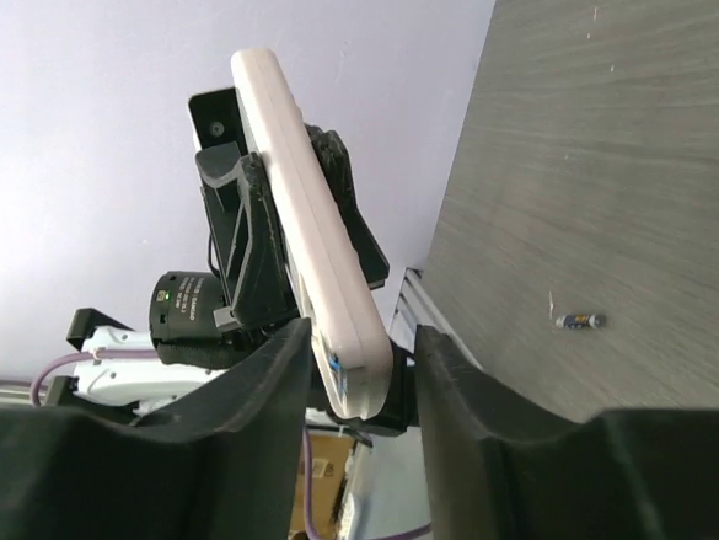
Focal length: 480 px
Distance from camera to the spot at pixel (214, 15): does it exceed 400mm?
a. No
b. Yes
b
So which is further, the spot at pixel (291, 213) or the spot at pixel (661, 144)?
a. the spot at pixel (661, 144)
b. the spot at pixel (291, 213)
a
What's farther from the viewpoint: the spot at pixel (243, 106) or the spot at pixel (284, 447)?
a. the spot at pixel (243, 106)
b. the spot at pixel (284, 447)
a
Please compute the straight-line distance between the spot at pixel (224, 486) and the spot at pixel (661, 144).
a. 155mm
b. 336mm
b
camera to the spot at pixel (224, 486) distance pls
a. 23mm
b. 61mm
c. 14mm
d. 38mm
b
